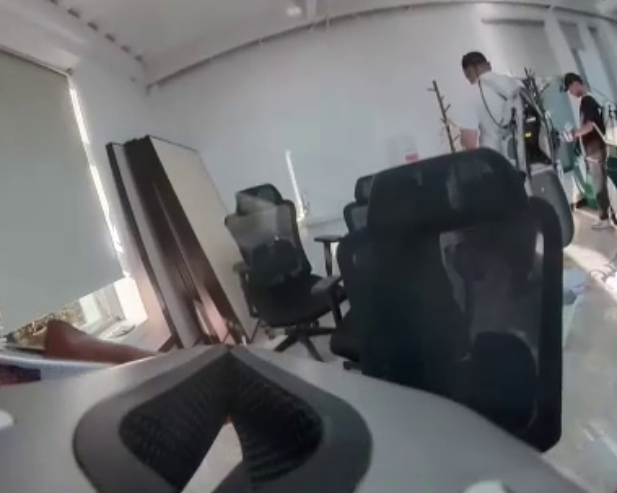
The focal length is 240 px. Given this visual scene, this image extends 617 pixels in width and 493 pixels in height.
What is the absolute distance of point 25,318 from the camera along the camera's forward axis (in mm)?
705

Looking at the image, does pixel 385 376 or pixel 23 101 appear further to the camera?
pixel 23 101

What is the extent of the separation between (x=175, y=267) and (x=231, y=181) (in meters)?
1.171

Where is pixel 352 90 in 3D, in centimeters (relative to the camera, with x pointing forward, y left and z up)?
(232.1, -52.6, 157.7)

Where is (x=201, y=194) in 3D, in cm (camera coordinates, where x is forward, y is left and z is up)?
(207.9, 97.5, 48.2)

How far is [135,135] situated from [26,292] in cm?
177.9

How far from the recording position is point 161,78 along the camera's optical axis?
2.132 m

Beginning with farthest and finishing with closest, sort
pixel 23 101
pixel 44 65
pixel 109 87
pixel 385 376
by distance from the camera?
pixel 109 87 > pixel 44 65 > pixel 23 101 > pixel 385 376

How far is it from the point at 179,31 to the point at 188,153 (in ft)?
4.366

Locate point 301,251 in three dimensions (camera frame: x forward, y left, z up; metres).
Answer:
(1.842, 0.046, -0.036)

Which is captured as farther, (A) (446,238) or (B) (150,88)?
(B) (150,88)

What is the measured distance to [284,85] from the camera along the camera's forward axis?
2290mm

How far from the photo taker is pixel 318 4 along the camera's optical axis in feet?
6.289

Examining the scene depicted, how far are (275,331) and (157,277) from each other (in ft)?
3.404

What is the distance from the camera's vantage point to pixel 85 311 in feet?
5.050

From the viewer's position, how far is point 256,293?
1.692m

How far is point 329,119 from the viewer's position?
2380 mm

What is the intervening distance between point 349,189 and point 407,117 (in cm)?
96.6

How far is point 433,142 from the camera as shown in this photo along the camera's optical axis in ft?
7.888

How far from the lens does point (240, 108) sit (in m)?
2.321

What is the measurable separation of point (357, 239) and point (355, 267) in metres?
0.069

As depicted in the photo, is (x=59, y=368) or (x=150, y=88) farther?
(x=150, y=88)

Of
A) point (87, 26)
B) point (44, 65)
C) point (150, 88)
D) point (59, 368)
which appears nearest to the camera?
point (59, 368)
